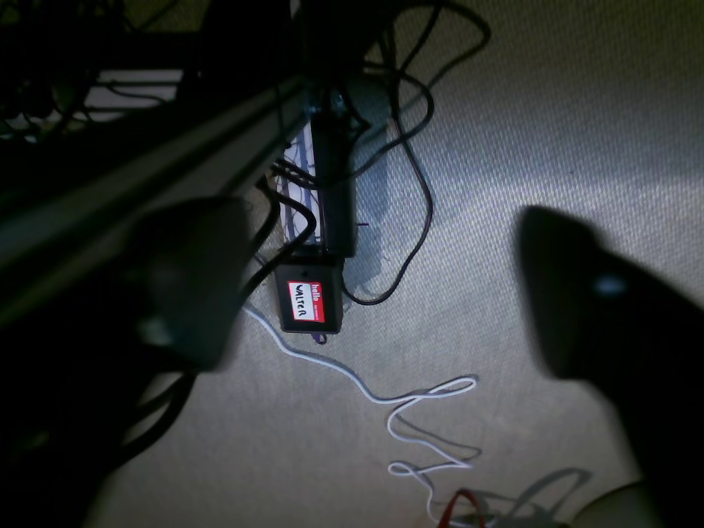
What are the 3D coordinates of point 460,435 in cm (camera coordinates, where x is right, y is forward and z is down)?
(21.6, 78.0, 33.8)

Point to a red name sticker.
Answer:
[307, 299]

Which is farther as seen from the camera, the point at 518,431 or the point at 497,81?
the point at 518,431

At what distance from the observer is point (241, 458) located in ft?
2.781

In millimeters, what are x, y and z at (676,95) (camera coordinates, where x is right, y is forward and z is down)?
(412, 480, -214)

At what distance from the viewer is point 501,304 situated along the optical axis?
633mm

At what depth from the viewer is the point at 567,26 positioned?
456mm

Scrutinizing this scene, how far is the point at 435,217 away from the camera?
0.574m

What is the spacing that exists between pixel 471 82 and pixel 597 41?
0.153 metres

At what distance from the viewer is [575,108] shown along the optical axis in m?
0.496

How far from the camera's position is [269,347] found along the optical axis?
691 millimetres

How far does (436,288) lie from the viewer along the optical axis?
628mm

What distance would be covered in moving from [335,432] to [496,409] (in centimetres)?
31.5

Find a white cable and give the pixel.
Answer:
(363, 389)

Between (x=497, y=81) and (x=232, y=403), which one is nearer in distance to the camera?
(x=497, y=81)

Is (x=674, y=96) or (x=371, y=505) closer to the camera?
(x=674, y=96)

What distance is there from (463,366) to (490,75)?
466mm

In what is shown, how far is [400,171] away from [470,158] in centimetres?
9.6

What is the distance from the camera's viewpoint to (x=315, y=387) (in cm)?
73.4
